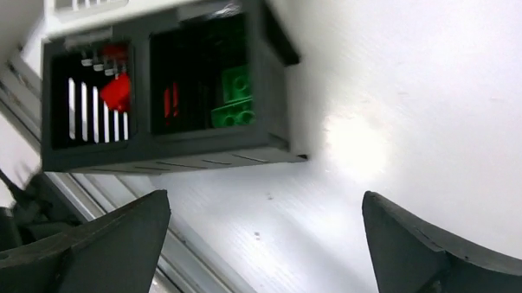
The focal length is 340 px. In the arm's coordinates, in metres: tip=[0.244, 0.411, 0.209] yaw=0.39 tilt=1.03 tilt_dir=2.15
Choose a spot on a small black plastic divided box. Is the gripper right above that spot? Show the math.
Small black plastic divided box: pixel (177, 89)
Where the gripper would land: (331, 200)
Gap right in the picture ≈ -0.105 m
Gap up in the picture ≈ 0.087 m
Picture right, in the arm's axes = (cos(yaw), sin(yaw)) = (cos(0.39), sin(0.39)) = (0.925, 0.380)
Picture up, in the arm's axes = (-sin(yaw), cos(yaw)) = (-0.380, 0.925)
Move = gap right × picture right + gap up × picture up = -0.105 × (0.925, 0.380) + 0.087 × (-0.380, 0.925) = (-0.130, 0.041) m
Goal = tip + move = (0.244, 0.411) + (-0.130, 0.041) = (0.114, 0.452) m
Distance to move = √((-0.130)² + 0.041²) = 0.136 m
Lined up (within 0.02 m)? 0.136 ≥ 0.02, so no
